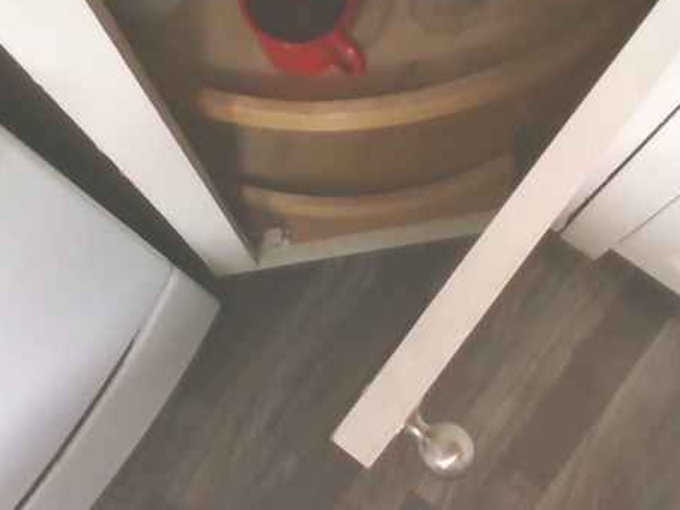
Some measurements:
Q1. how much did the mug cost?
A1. can't tell from the photo

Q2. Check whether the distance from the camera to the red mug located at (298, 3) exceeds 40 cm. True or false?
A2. True.

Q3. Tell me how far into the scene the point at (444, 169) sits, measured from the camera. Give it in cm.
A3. Roughly 108 cm.

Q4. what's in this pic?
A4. Looking down at an open white corner cabinet with curved wooden shelves, a red mug on the top one, and a dark grey wood-look floor below.

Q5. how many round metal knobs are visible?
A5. just one

